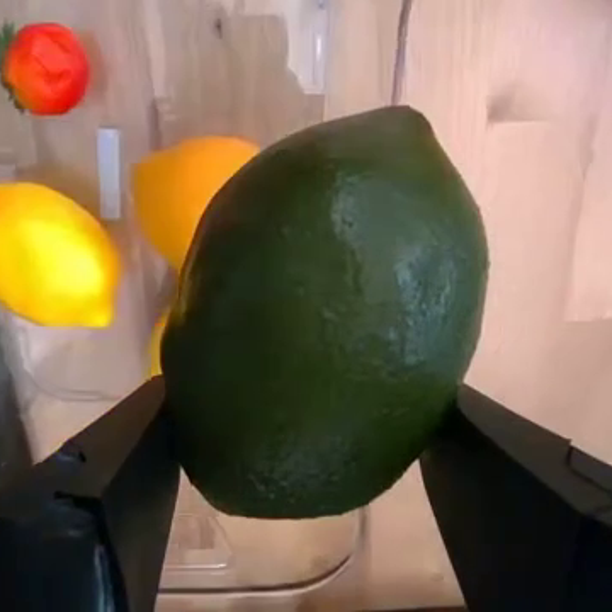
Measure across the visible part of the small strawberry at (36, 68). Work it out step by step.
Actual size ~ 3.0 cm
Endpoints: (2, 68), (90, 68)
Apparent size = 90 - 2 = 88 px
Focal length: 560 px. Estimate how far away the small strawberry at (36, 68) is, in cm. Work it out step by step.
Depth = focal length * actual size / apparent size = 560 * 3.0 / 88 = 19.1 cm
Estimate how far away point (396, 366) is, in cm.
7.8
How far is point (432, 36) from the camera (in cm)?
22.4
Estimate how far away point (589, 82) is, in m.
0.232
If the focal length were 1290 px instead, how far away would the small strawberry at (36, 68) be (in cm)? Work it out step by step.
Depth = focal length * actual size / apparent size = 1290 * 3.0 / 88 = 44.0 cm
